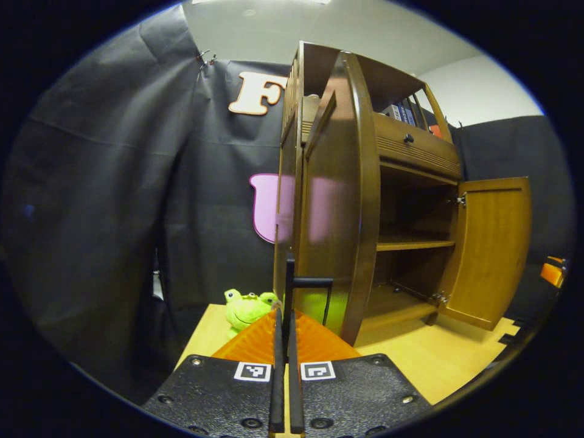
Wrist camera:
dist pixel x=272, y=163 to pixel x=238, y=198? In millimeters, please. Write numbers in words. One hundred eighty-six millimetres
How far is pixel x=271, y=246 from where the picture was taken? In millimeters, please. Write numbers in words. Six hundred seventy-eight millimetres
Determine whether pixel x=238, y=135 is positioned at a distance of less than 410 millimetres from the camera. No
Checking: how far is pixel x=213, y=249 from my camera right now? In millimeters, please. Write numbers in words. Six hundred forty-six millimetres
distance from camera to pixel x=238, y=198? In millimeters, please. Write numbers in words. Six hundred fifty-three millimetres
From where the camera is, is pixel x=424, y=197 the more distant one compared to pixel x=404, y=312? Yes
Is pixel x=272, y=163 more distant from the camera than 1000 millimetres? No
